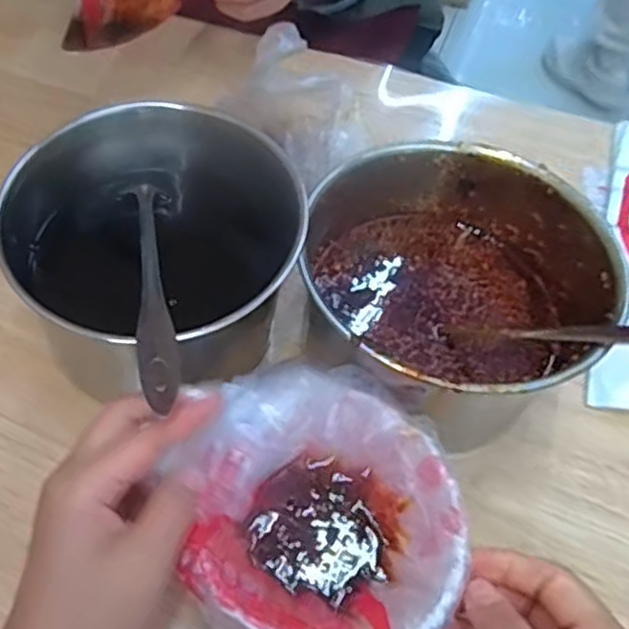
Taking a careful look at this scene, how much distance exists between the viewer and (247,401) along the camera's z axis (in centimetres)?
33.8

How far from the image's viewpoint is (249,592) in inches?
12.74

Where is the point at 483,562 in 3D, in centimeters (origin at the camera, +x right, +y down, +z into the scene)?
(6.9, 10.9, 34.6)

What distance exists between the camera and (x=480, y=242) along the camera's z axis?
46.5 cm

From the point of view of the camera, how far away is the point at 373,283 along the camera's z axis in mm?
440

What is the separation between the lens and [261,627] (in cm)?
31.1

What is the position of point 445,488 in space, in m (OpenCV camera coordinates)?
(0.056, 0.081, 0.359)

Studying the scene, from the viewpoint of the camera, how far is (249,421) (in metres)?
0.329

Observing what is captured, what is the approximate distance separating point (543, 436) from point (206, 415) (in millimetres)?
220

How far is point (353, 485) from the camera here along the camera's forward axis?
0.372 meters

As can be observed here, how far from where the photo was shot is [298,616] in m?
0.329

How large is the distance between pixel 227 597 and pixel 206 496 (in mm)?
43

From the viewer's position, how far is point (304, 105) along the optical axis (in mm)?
472

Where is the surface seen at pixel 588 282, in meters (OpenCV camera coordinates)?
(0.138, -0.020, 0.410)
